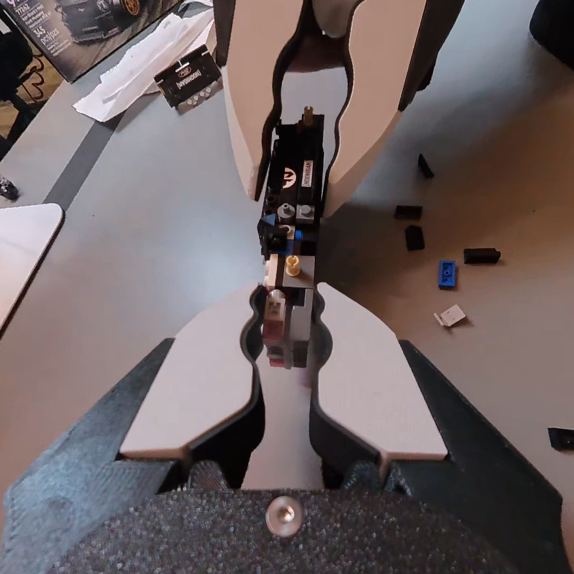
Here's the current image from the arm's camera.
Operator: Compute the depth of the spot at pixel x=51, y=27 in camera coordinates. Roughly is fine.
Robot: about 43 cm
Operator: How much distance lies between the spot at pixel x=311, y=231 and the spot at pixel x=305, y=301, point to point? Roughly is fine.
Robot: about 3 cm
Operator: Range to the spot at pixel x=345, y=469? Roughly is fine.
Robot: about 7 cm
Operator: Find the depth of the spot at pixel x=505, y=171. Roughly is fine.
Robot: about 20 cm
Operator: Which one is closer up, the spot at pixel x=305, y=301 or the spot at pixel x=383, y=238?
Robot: the spot at pixel x=305, y=301
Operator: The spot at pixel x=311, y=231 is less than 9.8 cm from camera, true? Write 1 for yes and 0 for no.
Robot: 0
